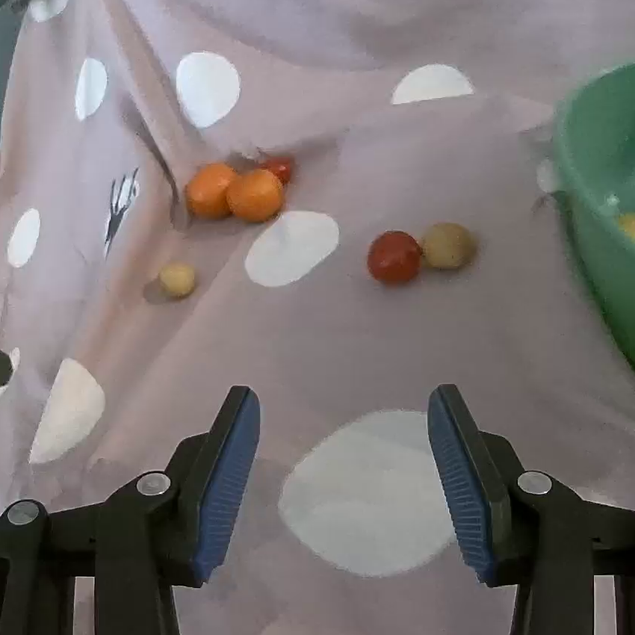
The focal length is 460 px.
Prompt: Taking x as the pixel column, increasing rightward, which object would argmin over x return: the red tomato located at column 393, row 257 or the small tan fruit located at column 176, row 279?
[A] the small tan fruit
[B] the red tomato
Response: [A] the small tan fruit

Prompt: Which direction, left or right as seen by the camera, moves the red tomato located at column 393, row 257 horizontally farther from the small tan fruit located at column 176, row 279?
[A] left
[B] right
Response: [B] right

